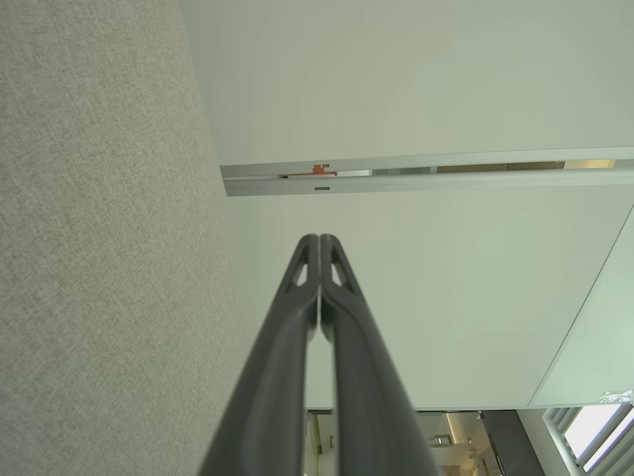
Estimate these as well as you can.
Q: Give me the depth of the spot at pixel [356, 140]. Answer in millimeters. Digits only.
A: 693
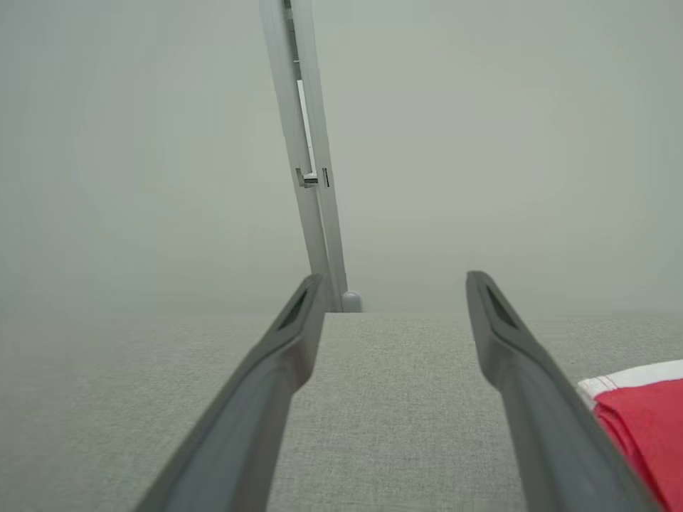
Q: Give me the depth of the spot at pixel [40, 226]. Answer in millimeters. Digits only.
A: 867
